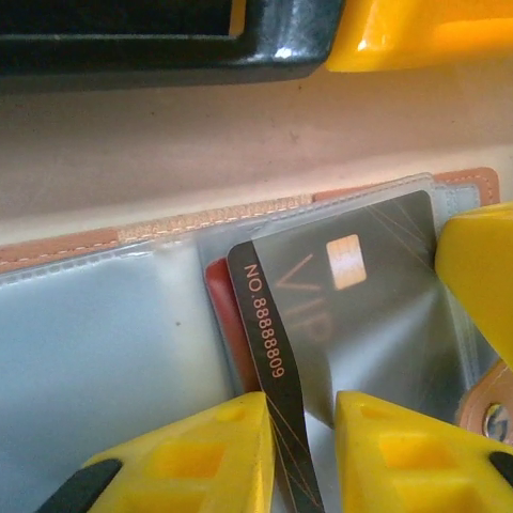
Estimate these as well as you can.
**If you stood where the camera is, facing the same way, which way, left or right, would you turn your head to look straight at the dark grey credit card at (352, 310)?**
right

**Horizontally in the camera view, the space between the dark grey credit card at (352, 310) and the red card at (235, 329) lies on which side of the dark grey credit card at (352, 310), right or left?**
left

